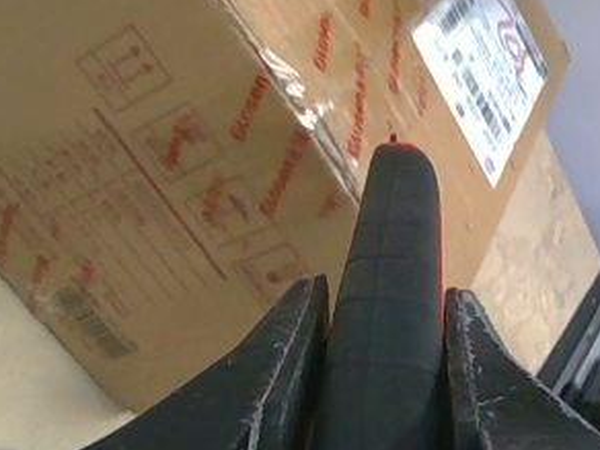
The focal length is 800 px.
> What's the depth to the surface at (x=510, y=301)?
711 millimetres.
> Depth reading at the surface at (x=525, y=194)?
798 millimetres.
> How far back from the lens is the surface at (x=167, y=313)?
335 millimetres.
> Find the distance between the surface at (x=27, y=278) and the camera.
362 millimetres.
